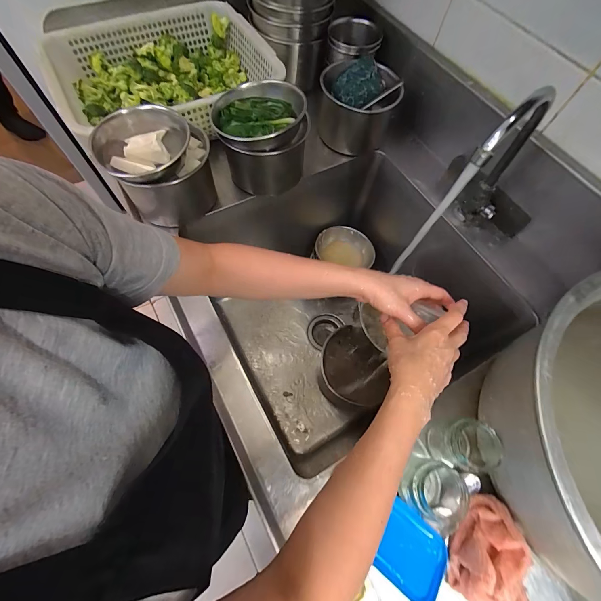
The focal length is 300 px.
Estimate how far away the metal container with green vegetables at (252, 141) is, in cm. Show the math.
Edge pixels: (260, 81), (260, 195)
Real size ≈ 22.2 cm
Apparent size = 195 - 81 = 114 px
Depth = focal length × real size / apparent size = 300 × 22.2 / 114 = 58.4 cm
